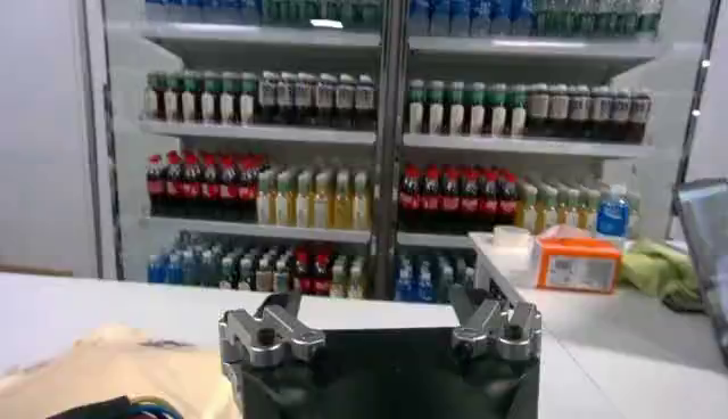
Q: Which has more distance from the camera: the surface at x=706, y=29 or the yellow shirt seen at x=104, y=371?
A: surface at x=706, y=29
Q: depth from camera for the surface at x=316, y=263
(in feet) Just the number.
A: 4.7
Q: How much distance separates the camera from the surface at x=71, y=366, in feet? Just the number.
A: 1.4
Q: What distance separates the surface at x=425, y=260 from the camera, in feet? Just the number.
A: 5.1
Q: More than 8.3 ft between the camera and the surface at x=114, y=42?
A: no
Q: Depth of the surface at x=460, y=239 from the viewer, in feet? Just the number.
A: 4.4
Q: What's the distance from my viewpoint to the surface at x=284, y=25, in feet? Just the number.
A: 4.6
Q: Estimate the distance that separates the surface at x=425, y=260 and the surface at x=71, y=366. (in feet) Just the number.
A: 4.1
